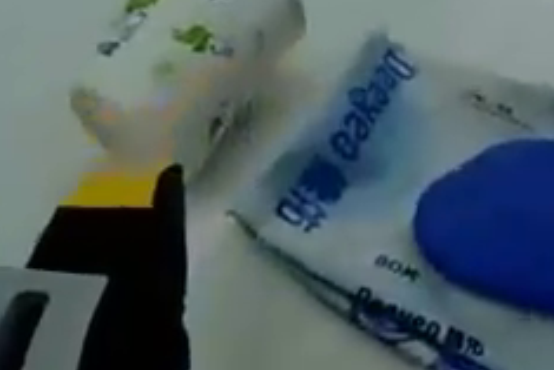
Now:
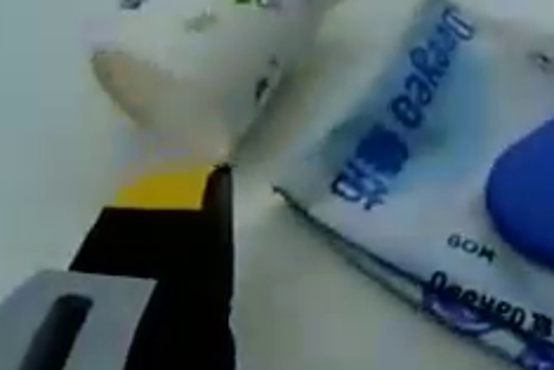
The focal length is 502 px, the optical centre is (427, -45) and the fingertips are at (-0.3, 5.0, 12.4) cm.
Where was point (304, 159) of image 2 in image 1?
[253, 187]
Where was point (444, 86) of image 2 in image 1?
[382, 122]
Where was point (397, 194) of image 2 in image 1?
[334, 219]
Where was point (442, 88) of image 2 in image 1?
[379, 124]
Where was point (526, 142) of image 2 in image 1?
[454, 175]
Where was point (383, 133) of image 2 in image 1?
[323, 164]
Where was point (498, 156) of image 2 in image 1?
[426, 188]
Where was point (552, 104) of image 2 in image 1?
[482, 141]
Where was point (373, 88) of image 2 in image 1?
[315, 124]
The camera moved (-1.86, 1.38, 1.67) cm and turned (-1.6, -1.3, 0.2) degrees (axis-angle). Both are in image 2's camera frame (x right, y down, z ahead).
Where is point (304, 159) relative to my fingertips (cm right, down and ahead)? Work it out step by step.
Same point in image 1: (253, 187)
Lens distortion: too large to triangulate
Estimated depth ≈ 13.3 cm
Right of the camera ≈ -3.6 cm
Down from the camera ≈ 5.9 cm
From the fingertips = (right, down, depth) − fingertips = (-3.6, 5.9, 13.3) − (-0.3, 5.0, 12.4) = (-3.3, 0.9, 0.9) cm
Between the fingers? maybe
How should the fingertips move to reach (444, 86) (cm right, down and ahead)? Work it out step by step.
Same point in image 1: (382, 122)
Lens distortion: small
Corrected for the turn = (382, 122) rotated by (1.6, 1.3, -0.2) degrees = (394, 106)
Disparity in x = 394 − 444 = -50 px
Pixels from centre = 394 − 427 = -33 px
Depth = (focal length × move right − pixels from centre × move ahead) / disparity = (502 × (-1.86) − (-33) × 1.67) / (-50) = (-933.72 − (-55.11)) / (-50) = -878.61 / (-50) = 17.6 cm
Right of the camera = (x − centre x) × depth / focal length = (444 − 427) × 17.6 / 502 = 0.6 cm
Down from the camera = (y − centre y) × depth / focal length = (86 − (-45)) × 17.6 / 502 = 4.6 cm
From the fingertips = (right, down, depth) − fingertips = (0.6, 4.6, 17.6) − (-0.3, 5.0, 12.4) = (0.9, -0.4, 5.2) cm
Between the fingers? no
